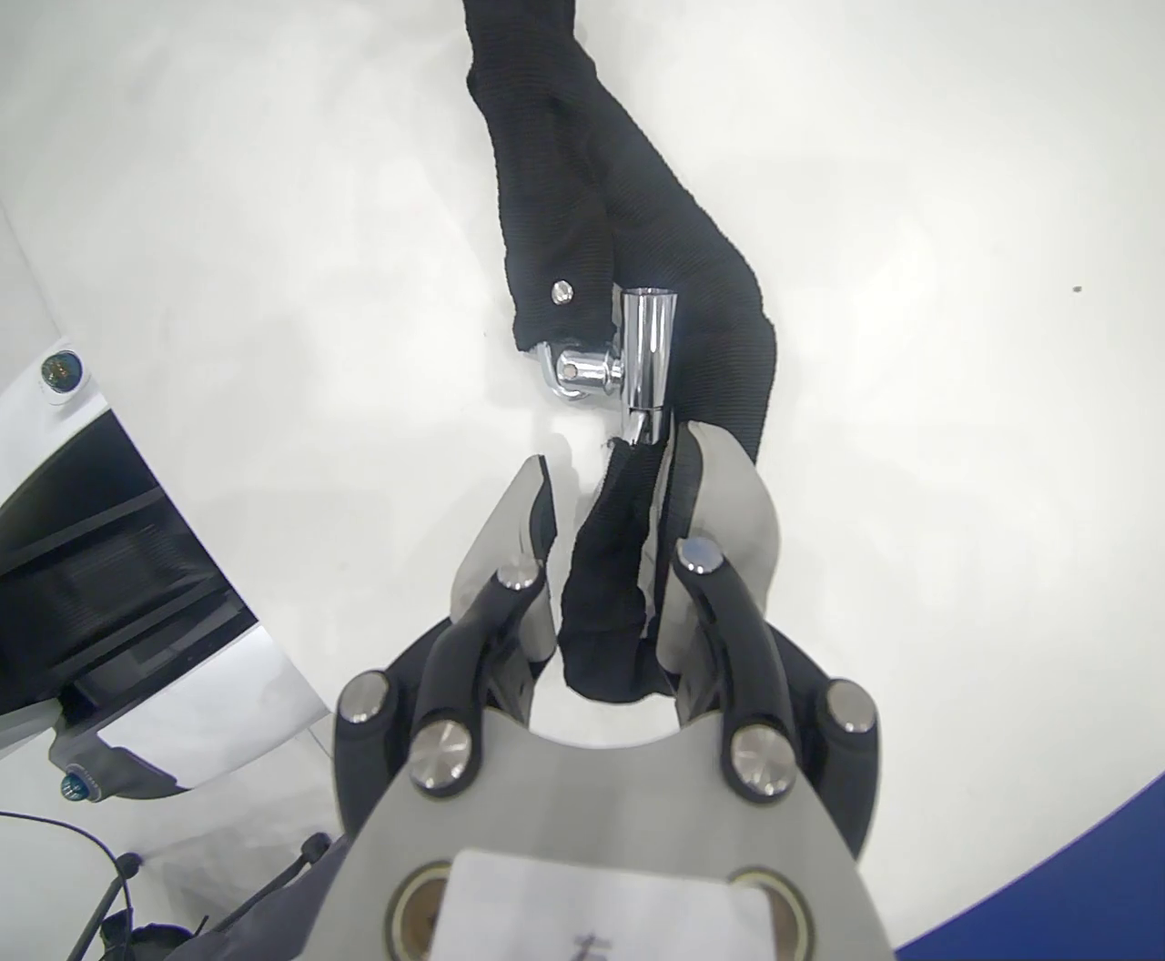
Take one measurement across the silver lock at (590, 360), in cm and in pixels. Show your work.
True span ≈ 4.2 cm
Opposite edges: (539, 356), (668, 368)
Span in the image = √((668 - 539)² + (368 - 356)²) = 130 px
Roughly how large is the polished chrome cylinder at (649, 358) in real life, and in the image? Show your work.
True span ≈ 4.5 cm
Opposite edges: (649, 288), (649, 442)
Span in the image = 442 - 288 = 154 px
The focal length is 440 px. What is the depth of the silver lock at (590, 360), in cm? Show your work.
Distance = focal length · true span / span in the image = 440 · 4.2 / 130 = 14.2 cm
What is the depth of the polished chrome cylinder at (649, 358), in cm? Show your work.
Distance = focal length · true span / span in the image = 440 · 4.5 / 154 = 12.9 cm
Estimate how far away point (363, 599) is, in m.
0.168
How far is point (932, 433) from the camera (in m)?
0.154
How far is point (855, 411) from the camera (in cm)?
15.4
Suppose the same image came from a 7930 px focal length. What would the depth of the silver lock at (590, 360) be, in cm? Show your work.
Distance = focal length · true span / span in the image = 7930 · 4.2 / 130 = 256.2 cm
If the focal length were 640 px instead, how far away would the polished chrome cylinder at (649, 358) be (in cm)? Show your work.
Distance = focal length · true span / span in the image = 640 · 4.5 / 154 = 18.7 cm
